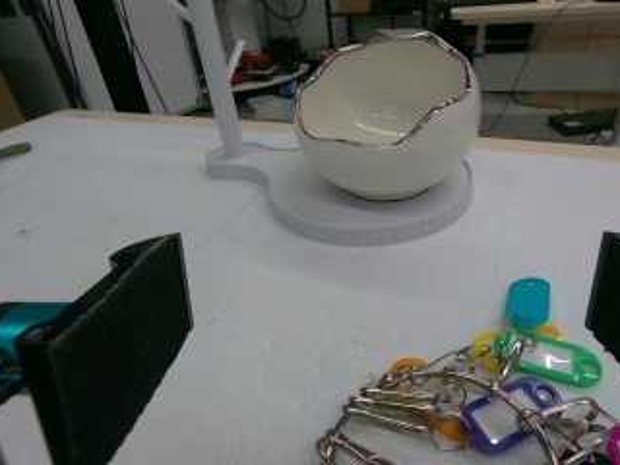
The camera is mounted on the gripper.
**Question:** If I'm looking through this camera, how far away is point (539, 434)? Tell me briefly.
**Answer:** About 15.3 cm from the camera.

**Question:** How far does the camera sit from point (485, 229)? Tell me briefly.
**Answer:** Depth: 28.9 cm.

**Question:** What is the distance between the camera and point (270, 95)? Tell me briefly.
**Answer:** 286.8 cm or so.

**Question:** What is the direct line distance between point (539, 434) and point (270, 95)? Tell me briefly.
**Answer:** They're about 291.4 cm apart.

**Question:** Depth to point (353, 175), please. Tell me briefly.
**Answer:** Roughly 28.0 cm from the viewpoint.

